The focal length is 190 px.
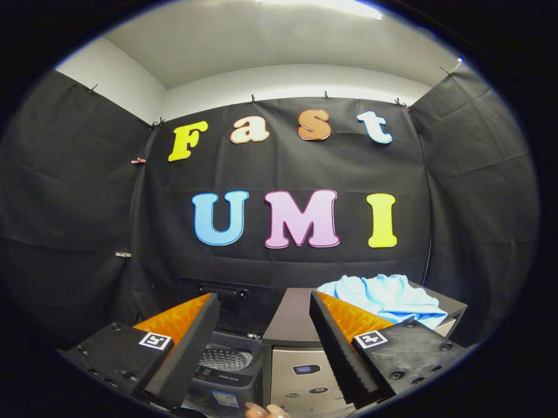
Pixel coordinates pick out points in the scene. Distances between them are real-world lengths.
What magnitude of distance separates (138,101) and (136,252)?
1.57 meters

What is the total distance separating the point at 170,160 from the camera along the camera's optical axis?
1083 mm

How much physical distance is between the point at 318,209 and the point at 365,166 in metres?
0.38

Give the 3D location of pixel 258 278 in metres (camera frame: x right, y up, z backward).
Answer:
(-0.094, -0.386, -0.864)

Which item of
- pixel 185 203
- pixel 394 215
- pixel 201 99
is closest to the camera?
pixel 394 215

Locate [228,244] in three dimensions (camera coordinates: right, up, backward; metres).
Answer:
(-0.252, -0.202, -0.919)

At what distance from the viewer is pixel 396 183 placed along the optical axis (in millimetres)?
884

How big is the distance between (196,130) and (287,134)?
24.84 inches

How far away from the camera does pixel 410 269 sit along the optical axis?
0.78m

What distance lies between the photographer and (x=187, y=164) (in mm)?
1054

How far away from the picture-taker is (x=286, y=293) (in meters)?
0.46

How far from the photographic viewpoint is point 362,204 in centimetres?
88.6

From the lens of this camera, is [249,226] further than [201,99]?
No

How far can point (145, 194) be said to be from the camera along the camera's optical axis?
41.30 inches

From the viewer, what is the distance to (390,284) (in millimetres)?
348

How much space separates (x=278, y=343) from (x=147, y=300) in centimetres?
111.1

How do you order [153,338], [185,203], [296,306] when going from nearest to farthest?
1. [153,338]
2. [296,306]
3. [185,203]

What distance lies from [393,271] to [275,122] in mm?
1158

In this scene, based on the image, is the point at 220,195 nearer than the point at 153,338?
No

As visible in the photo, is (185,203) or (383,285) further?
(185,203)

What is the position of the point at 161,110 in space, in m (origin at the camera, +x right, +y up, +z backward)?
(-1.151, 1.171, -1.403)

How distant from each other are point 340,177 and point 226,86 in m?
1.39

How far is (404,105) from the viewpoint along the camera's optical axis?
0.96m
